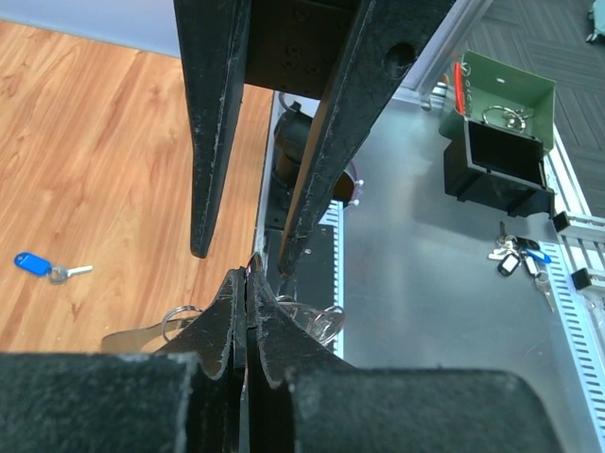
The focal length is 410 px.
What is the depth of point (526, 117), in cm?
82.1
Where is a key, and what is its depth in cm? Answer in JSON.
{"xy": [60, 274], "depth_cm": 51.0}
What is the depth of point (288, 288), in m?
0.549
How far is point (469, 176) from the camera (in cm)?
63.7
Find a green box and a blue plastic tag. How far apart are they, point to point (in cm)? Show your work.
Green box: pixel (499, 85), depth ≈ 82.6 cm
Blue plastic tag: pixel (28, 261), depth ≈ 50.9 cm
Gap across the image ≈ 85.5 cm
Depth gap = 82.6 - 50.9 = 31.7 cm
Straight-line distance = sqrt(gap across the image^2 + depth gap^2) = sqrt(85.5^2 + 31.7^2) = 91.2 cm
